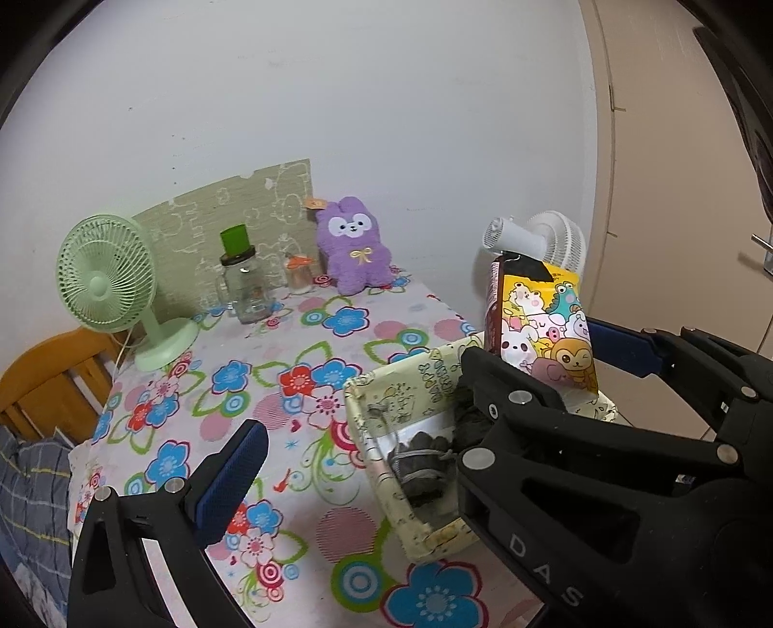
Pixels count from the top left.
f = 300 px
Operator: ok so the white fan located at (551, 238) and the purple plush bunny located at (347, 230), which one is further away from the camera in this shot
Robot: Probably the white fan.
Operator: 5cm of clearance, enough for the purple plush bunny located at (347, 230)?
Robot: no
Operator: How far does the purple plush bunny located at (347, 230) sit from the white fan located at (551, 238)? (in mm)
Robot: ~509mm
